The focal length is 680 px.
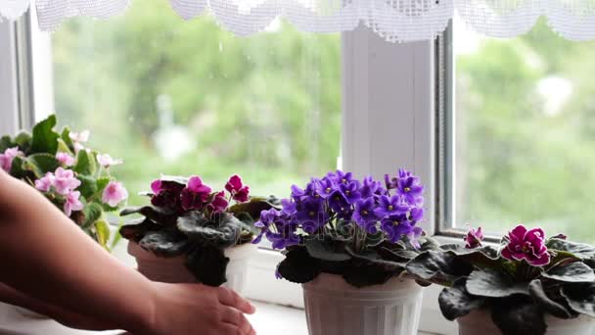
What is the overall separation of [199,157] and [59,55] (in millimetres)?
558

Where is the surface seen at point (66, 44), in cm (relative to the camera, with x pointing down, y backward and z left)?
(-38, -212, 72)

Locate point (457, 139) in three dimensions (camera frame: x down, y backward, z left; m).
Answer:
(-0.05, -1.28, -0.30)

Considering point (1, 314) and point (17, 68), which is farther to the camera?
point (17, 68)

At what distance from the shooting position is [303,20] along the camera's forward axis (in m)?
1.01

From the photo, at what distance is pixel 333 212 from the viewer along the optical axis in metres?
0.98

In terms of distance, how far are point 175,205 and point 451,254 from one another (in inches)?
19.1

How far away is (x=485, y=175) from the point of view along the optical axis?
53.8 inches

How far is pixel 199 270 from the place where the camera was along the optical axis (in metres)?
1.06

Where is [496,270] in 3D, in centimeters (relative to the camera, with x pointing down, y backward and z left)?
(13, -85, -25)

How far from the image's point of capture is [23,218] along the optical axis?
76 cm

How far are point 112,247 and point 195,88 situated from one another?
93 cm

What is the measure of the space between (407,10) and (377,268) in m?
0.36

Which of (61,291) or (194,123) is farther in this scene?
(194,123)

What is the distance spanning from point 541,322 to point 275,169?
1132mm

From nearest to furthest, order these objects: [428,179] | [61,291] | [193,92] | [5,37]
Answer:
1. [61,291]
2. [428,179]
3. [5,37]
4. [193,92]

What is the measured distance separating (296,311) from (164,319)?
0.55 metres

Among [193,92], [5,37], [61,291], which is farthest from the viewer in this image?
[193,92]

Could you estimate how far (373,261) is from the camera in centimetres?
92

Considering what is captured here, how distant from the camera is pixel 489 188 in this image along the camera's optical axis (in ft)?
4.52

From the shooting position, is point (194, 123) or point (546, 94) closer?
point (546, 94)

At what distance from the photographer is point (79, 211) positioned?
53.8 inches

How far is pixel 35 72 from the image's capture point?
5.98 feet
